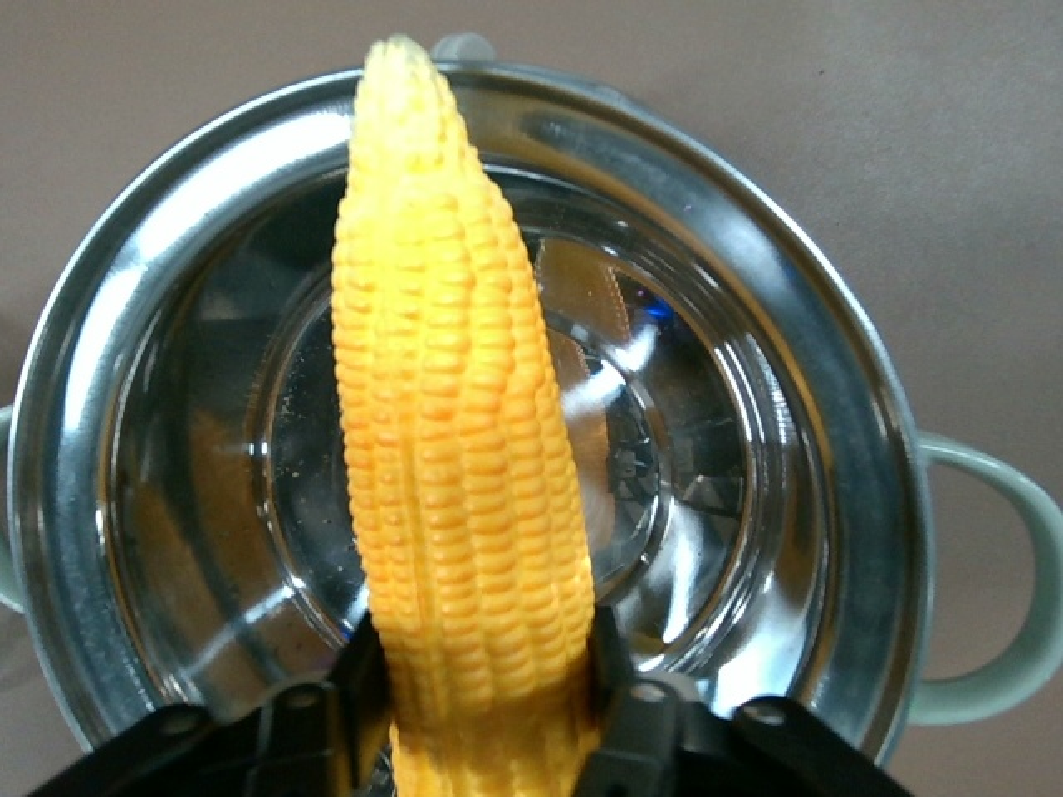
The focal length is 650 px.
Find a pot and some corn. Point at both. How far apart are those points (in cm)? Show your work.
Pot: pixel (773, 576), depth: about 18.9 cm
Corn: pixel (467, 510), depth: about 13.0 cm
Difference in the image plane: about 8.9 cm
Depth difference = 18.9 - 13.0 = 5.9 cm
Straight-line distance = sqrt(difference in the image plane^2 + depth difference^2) = sqrt(8.9^2 + 5.9^2) = 10.7 cm
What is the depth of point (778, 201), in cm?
25.2
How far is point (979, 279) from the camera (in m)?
0.248
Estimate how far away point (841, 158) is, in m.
0.250
